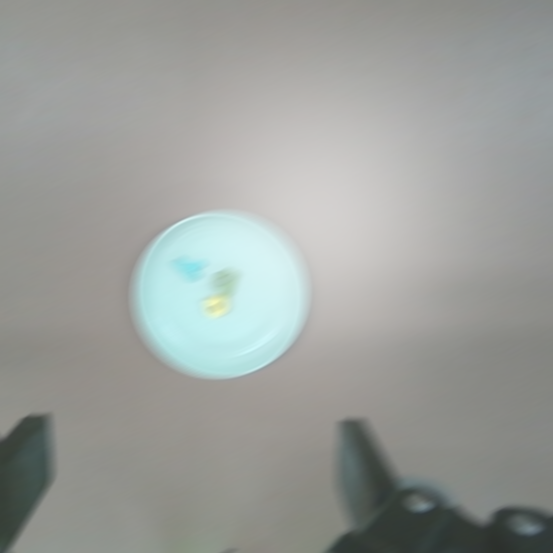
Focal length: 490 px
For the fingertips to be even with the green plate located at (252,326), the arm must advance forty-two centimetres.
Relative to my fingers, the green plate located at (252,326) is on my right.
